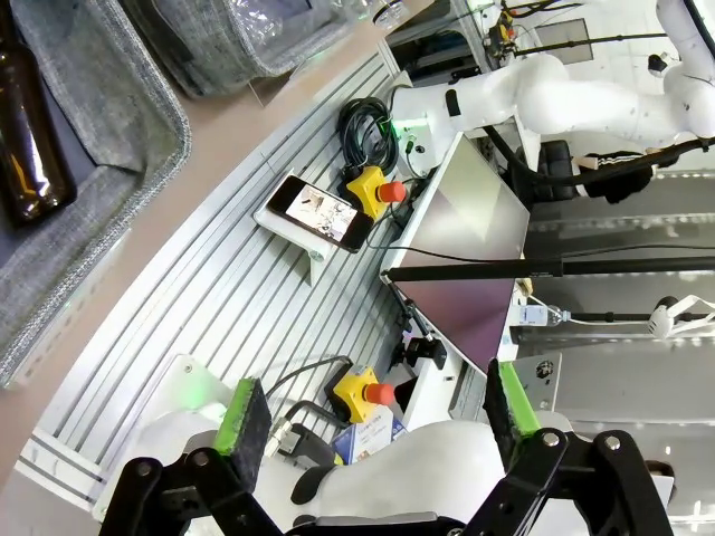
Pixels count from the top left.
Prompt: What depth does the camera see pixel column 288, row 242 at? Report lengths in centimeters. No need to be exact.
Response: Estimated at 62 cm.

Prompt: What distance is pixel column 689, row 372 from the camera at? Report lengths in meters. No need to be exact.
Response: 2.07 m or so.

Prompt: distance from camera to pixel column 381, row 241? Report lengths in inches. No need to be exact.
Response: Looks like 33 in.

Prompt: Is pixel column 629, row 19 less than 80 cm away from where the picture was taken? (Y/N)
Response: N

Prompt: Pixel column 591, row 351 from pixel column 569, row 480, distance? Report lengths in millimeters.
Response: Roughly 3086 mm in a straight line.

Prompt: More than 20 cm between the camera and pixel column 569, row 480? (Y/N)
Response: N

